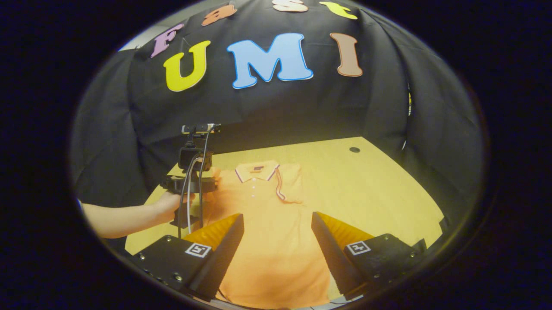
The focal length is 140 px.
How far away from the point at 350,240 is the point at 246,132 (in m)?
0.64

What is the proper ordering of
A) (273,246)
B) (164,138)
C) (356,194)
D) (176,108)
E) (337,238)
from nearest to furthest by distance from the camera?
(337,238) < (273,246) < (356,194) < (176,108) < (164,138)

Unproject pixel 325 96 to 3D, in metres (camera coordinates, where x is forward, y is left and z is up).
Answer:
(0.545, -0.225, 0.325)

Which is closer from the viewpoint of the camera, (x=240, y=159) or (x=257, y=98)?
(x=257, y=98)

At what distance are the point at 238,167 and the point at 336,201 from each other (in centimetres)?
38.3

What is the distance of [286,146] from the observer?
680 millimetres

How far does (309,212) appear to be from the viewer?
32.0 cm

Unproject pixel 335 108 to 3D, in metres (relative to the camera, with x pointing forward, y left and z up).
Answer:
(0.585, -0.286, 0.274)

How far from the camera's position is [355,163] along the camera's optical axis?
477mm

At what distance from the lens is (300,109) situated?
1.920ft

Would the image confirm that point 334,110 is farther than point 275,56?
Yes

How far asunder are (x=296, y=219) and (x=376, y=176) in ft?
1.08

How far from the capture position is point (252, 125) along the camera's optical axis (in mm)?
623

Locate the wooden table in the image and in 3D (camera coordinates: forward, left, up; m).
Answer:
(366, 185), at (0.367, -0.290, -0.097)

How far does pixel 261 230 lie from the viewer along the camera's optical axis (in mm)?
287

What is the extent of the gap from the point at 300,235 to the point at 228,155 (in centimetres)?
53.7

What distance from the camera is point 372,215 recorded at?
0.881 feet

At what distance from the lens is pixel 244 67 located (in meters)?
0.46
